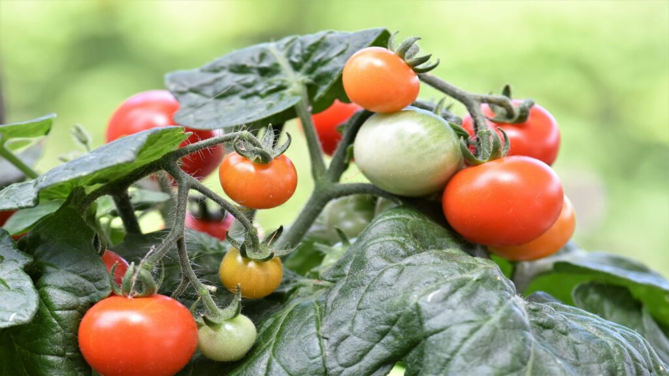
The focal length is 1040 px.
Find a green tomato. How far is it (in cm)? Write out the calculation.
Position in the image: (408, 153)
Edge pixels: (355, 144), (462, 160)
Span in pixels = sqrt((462 - 355)^2 + (160 - 144)^2) = 108 px
Real span ≈ 2.6 cm
Distance = focal length * real span / span in pixels = 1040 * 2.6 / 108 = 25.0 cm
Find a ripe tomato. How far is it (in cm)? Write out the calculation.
Position in the image: (504, 202)
Edge pixels: (443, 209), (562, 193)
Span in pixels = sqrt((562 - 443)^2 + (209 - 193)^2) = 120 px
Real span ≈ 2.8 cm
Distance = focal length * real span / span in pixels = 1040 * 2.8 / 120 = 24.3 cm
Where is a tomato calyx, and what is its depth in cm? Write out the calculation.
Position in the image: (261, 147)
Edge pixels: (234, 150), (289, 143)
Span in pixels = sqrt((289 - 234)^2 + (150 - 143)^2) = 55 px
Real span ≈ 1.2 cm
Distance = focal length * real span / span in pixels = 1040 * 1.2 / 55 = 22.7 cm
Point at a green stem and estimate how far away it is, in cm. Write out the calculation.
Position in the image: (310, 137)
Edge pixels: (302, 87), (319, 179)
Span in pixels = sqrt((319 - 302)^2 + (179 - 87)^2) = 94 px
Real span ≈ 2.6 cm
Distance = focal length * real span / span in pixels = 1040 * 2.6 / 94 = 28.8 cm
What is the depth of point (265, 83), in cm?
29.9
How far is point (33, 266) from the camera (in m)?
0.231
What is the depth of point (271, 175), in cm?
23.3
